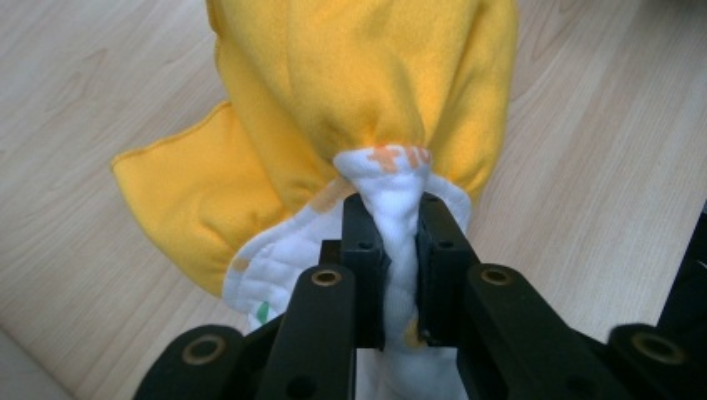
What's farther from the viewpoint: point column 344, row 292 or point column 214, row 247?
I think point column 214, row 247.

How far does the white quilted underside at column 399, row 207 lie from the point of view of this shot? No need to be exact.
81 mm, roughly.

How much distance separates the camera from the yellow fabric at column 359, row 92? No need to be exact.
It's 75 mm away.

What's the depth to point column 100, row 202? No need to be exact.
Roughly 236 mm from the viewpoint.

